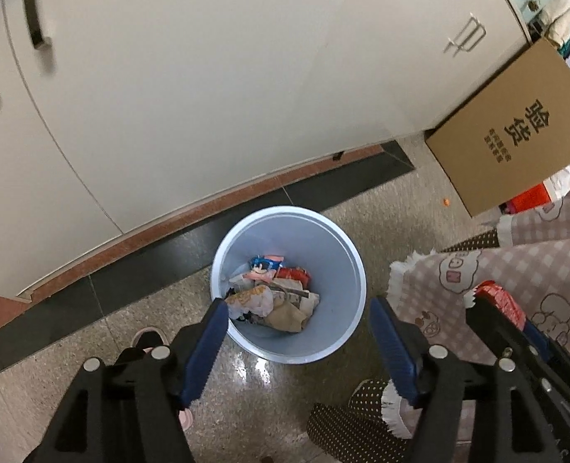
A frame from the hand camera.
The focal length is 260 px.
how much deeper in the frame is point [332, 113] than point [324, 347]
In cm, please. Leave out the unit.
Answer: 13.9
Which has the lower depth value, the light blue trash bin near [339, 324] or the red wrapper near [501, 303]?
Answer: red wrapper
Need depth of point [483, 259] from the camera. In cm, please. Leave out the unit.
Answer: 23.6
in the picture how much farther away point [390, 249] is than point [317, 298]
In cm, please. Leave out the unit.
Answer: 23.2
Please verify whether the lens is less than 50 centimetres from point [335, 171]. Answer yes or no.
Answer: no
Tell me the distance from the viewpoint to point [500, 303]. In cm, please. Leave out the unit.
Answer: 9.4
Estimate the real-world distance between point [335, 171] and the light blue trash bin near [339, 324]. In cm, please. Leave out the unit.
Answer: 53.6
